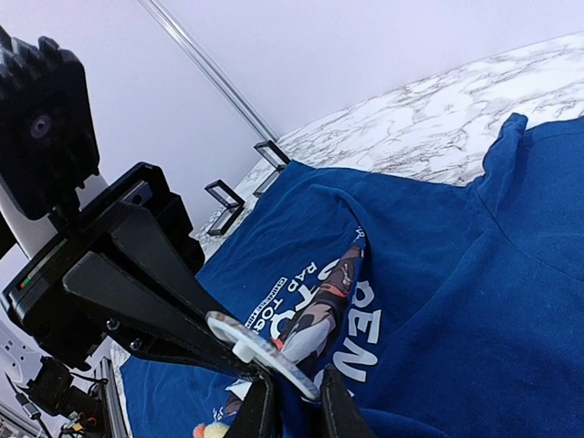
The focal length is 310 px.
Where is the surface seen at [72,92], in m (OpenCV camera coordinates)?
(-0.064, -0.036, 0.069)

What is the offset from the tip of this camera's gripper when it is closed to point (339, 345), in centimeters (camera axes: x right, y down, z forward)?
(3.0, 3.4, 10.6)

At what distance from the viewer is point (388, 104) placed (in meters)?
0.508

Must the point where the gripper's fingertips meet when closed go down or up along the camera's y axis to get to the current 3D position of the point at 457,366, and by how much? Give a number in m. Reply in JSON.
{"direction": "down", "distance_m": 0.029}

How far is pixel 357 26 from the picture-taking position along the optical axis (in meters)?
0.489

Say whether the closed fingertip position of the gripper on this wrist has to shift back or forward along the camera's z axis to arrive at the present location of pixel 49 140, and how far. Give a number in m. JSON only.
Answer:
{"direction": "back", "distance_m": 0.023}

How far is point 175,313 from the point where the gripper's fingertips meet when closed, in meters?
0.046

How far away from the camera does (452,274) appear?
0.595 ft

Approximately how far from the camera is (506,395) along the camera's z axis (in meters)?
0.111

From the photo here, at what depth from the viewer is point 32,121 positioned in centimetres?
6.1

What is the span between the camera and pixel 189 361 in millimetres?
113

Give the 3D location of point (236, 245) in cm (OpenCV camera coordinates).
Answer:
(-8.9, 4.4, 47.9)

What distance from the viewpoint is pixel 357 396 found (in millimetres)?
166

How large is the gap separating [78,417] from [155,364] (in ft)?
0.664

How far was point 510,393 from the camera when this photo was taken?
0.362ft

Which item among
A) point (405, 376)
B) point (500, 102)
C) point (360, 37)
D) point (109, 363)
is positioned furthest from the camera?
point (109, 363)

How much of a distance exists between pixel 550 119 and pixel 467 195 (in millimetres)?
128

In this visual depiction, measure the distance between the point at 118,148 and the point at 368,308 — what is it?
67.0 centimetres

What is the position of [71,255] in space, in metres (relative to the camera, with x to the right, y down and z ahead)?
(-0.087, 0.015, 0.101)

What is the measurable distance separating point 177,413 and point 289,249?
223 millimetres

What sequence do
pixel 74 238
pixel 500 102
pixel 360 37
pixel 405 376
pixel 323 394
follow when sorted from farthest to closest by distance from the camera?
1. pixel 360 37
2. pixel 500 102
3. pixel 405 376
4. pixel 74 238
5. pixel 323 394

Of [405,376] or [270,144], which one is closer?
[405,376]

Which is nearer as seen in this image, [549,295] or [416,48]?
[549,295]

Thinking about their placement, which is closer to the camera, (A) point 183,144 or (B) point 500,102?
(B) point 500,102

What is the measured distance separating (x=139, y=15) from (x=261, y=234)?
2.359 ft

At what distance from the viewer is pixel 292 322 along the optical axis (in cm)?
26.3
